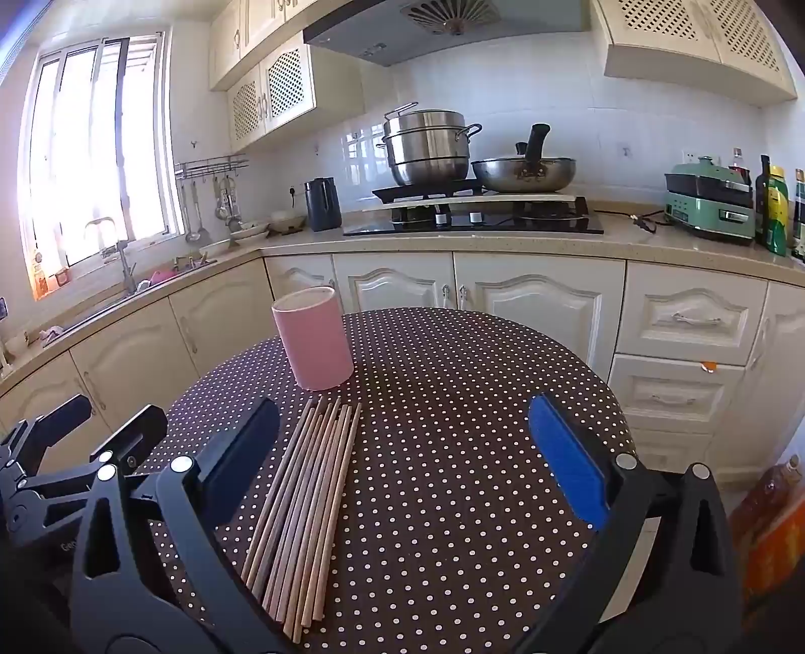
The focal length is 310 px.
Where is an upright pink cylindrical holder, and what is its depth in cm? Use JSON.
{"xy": [313, 342], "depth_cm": 34.3}
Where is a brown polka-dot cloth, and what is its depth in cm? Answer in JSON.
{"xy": [453, 428], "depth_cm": 27.9}
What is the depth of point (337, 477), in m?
0.23
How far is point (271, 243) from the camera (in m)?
1.17
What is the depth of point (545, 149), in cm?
95.3
